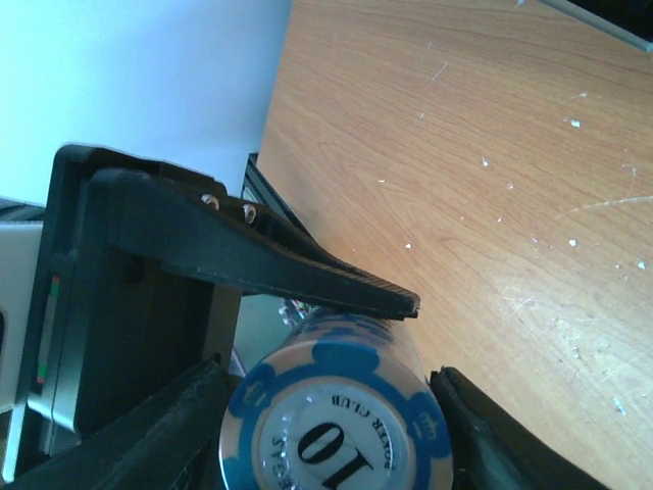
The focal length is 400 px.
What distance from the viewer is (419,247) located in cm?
39.2

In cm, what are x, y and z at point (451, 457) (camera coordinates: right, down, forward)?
(2.2, 3.9, 7.1)

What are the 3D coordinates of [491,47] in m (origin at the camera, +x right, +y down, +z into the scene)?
(0.133, -0.158, 0.319)

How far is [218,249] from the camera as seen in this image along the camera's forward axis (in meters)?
0.097

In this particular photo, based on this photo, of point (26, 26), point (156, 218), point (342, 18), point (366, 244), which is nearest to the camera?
point (156, 218)

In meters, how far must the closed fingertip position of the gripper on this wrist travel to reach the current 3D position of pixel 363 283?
0.024

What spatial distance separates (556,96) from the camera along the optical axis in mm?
275

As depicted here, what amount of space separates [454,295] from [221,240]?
30.0 centimetres

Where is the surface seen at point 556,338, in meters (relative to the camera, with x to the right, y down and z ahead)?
(0.162, 0.067, 0.279)

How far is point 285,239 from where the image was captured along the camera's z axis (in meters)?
0.136

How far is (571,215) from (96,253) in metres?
0.281

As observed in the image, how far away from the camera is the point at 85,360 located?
0.101m

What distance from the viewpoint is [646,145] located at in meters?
0.232

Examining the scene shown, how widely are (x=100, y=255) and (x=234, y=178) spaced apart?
29.10 inches

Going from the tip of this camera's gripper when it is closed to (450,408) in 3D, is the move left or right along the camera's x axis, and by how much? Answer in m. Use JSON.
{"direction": "right", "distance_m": 0.023}

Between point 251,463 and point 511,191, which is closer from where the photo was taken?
point 251,463

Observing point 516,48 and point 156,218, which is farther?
point 516,48

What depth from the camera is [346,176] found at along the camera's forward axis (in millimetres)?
498

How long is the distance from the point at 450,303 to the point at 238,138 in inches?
21.83

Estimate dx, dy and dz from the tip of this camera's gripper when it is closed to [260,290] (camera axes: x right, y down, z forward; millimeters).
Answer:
(-17, -21, 1)

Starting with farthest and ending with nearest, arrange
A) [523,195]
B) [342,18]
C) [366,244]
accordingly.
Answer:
1. [342,18]
2. [366,244]
3. [523,195]

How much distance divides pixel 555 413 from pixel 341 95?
0.408 meters

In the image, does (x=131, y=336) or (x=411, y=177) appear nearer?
(x=131, y=336)

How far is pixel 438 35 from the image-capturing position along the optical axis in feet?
1.203

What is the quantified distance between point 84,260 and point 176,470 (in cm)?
6.0

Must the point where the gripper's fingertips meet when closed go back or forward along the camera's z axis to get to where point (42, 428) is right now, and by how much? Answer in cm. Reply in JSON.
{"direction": "forward", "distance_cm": 2.1}

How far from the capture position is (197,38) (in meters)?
0.637
